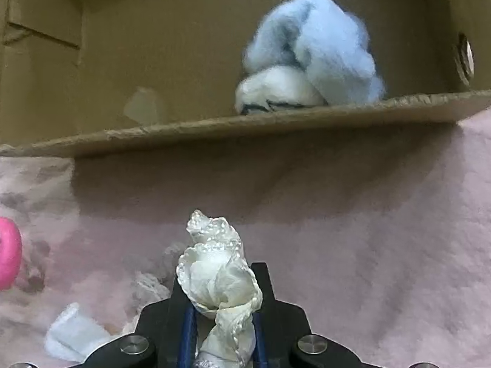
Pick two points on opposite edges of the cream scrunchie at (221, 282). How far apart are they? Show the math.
True size ~ 1.9 cm
Edges: (190, 301), (258, 285)
Apparent size = sqrt((258 - 190)**2 + (301 - 285)**2) = 70 px
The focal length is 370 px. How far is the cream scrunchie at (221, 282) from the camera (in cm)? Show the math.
Depth = focal length * true size / apparent size = 370 * 1.9 / 70 = 10.0 cm
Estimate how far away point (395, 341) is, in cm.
14.7
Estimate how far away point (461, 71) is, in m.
0.155
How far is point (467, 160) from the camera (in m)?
0.160
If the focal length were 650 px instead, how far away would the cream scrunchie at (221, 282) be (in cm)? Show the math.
Depth = focal length * true size / apparent size = 650 * 1.9 / 70 = 17.6 cm
